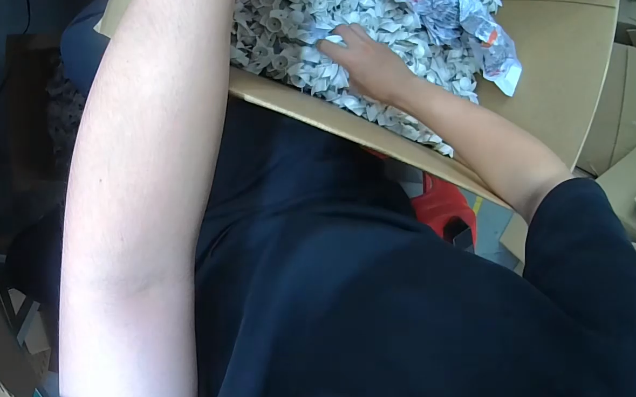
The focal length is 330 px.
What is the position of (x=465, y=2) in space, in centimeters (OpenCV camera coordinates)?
(23.5, -29.8, 40.9)

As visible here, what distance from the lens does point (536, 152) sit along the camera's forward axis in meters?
0.312

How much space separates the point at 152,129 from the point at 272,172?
234 millimetres

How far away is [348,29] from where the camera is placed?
1.413ft

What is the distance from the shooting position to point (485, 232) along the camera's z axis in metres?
1.402

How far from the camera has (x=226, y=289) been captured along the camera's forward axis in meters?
0.319

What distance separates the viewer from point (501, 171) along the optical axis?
1.113 ft

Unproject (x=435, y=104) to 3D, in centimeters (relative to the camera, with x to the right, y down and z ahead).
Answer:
(15.2, -11.9, 39.7)

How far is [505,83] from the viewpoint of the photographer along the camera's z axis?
47.6 centimetres

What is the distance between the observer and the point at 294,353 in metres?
0.202

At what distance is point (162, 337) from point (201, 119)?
0.127 m

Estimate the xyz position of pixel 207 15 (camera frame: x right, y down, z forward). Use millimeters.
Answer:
(-57, -98, 151)

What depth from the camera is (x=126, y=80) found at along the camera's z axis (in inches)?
5.50

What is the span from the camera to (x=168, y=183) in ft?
0.530

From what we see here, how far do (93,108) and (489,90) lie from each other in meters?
0.623
